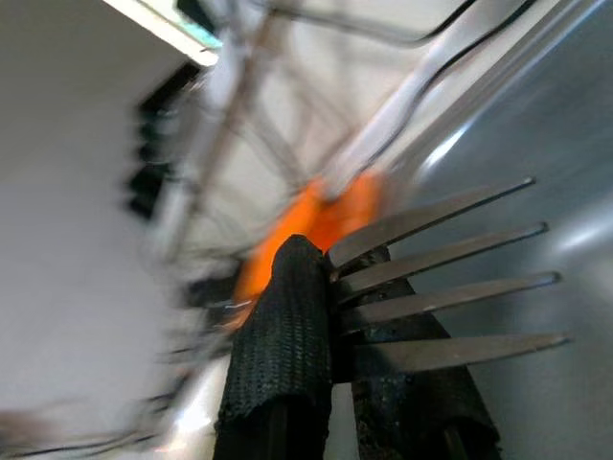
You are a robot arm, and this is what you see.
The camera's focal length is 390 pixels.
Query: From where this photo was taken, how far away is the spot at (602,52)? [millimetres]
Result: The spot at (602,52) lies at roughly 260 mm from the camera.
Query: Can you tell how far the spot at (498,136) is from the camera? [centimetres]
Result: From the lens, the spot at (498,136) is about 31.9 cm away.
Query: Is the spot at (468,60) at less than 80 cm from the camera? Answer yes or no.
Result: Yes.
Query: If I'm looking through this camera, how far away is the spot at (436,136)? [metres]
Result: Measured from the camera, the spot at (436,136) is 0.352 m away.
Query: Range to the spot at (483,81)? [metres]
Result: Along the camera's viewing axis, the spot at (483,81) is 0.321 m out.
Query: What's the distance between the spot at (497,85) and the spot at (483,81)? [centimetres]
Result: The direct distance between the spot at (497,85) and the spot at (483,81) works out to 2.0 cm.
